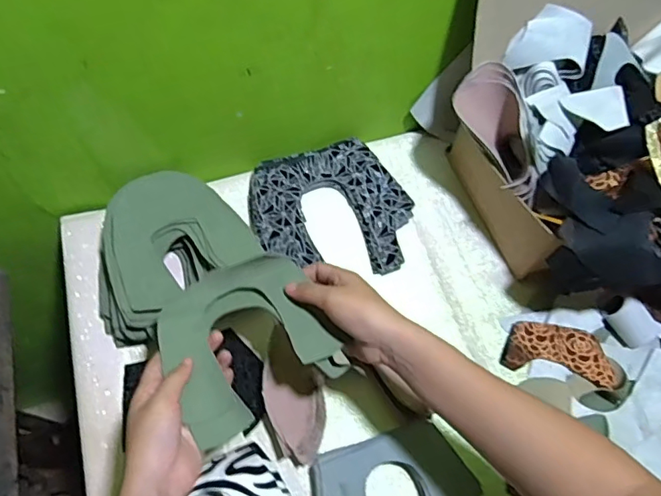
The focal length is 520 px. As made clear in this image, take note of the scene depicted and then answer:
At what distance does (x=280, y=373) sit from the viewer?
1.804 feet

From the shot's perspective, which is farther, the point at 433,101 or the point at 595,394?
the point at 433,101

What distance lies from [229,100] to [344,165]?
0.173 meters

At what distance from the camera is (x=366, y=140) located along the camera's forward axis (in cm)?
69.6

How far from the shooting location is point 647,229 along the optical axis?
506 mm

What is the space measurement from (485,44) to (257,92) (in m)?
0.248

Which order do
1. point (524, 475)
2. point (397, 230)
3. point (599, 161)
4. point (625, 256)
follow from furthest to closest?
1. point (397, 230)
2. point (599, 161)
3. point (625, 256)
4. point (524, 475)

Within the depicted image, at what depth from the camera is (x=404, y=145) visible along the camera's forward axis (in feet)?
2.303

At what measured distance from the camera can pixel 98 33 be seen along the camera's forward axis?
45.6 centimetres

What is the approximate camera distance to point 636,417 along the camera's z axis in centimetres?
54.0

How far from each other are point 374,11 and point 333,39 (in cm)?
4.9

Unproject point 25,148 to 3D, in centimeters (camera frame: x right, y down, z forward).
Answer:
(-32.0, -10.4, 54.7)

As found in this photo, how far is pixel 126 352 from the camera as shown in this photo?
1.890 ft

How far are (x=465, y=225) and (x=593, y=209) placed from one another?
172 millimetres

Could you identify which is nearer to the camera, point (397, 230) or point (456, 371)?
point (456, 371)

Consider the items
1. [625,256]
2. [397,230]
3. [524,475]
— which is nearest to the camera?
[524,475]

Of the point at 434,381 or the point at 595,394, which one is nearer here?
the point at 434,381

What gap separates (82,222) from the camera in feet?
2.085

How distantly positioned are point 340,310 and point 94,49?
1.050 feet

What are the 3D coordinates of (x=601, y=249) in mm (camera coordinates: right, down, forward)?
(265, 1, 505)

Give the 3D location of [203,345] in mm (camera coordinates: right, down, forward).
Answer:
(-111, 86, 457)

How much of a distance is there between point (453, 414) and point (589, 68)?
1.409 feet

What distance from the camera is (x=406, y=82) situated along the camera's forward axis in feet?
2.056
